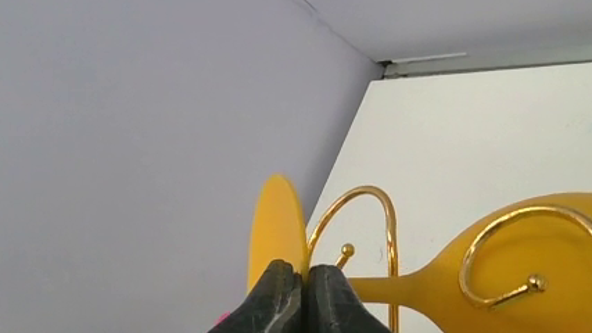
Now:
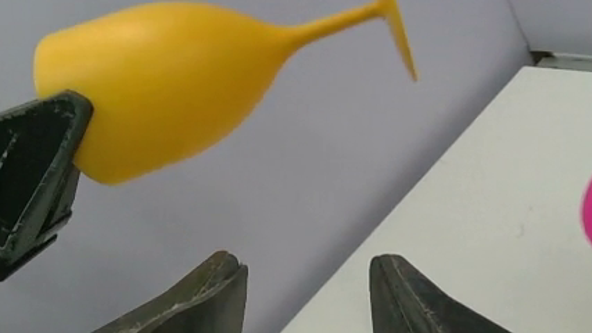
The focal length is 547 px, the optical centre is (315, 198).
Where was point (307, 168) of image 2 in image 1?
[203, 248]
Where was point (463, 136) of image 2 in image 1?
[336, 164]
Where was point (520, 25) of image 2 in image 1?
[354, 46]
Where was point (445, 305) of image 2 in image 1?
on the gripper
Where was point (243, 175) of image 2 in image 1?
[147, 278]
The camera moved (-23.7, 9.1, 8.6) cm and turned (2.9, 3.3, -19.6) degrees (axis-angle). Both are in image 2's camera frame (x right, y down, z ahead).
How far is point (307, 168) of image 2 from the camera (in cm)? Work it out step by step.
Same point in image 1: (203, 248)
Lens distortion: small
With the camera's turn undone = (203, 248) rotated by (-2.9, -3.3, 19.6) degrees = (155, 230)
Parallax in x = 155 − 307 = -152 px
Pixels from centre = 155 − 315 = -160 px
Depth = (focal length × move right − pixels from centre × move ahead) ÷ parallax = (547 × (-23.7) − (-160) × 8.6) ÷ (-152) = (-12963.9 − (-1376)) ÷ (-152) = -11587.9 ÷ (-152) = 76.2 cm
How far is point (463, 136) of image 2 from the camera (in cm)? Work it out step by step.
Same point in image 1: (336, 164)
Lens distortion: small
With the camera's turn undone = (336, 164) rotated by (-2.9, -3.3, 19.6) degrees = (311, 195)
Parallax in x = 311 − 463 = -152 px
Pixels from centre = 311 − 315 = -4 px
Depth = (focal length × move right − pixels from centre × move ahead) ÷ parallax = (547 × (-23.7) − (-4) × 8.6) ÷ (-152) = (-12963.9 − (-34.4)) ÷ (-152) = -12929.5 ÷ (-152) = 85.1 cm
